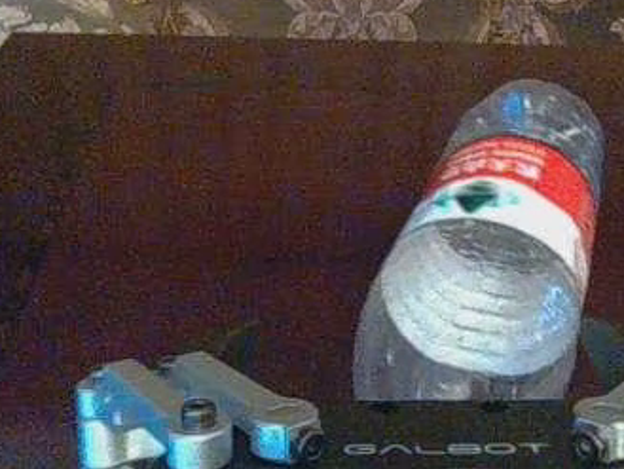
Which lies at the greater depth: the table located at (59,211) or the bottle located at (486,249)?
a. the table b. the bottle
a.
